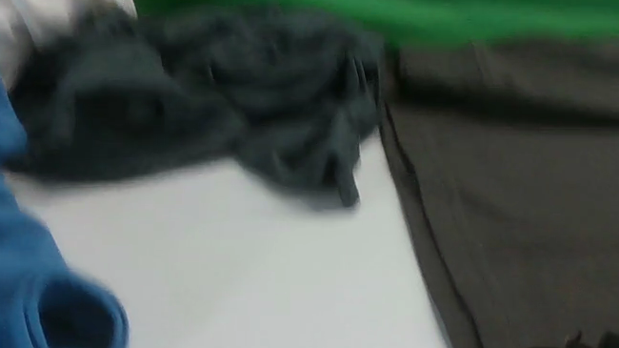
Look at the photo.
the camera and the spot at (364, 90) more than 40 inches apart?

No

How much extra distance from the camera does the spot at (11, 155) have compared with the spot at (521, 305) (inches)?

~3.3 inches

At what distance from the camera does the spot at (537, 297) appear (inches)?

~16.4 inches

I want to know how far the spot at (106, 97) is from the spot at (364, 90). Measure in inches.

~6.4 inches

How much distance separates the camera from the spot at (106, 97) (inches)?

~19.0 inches

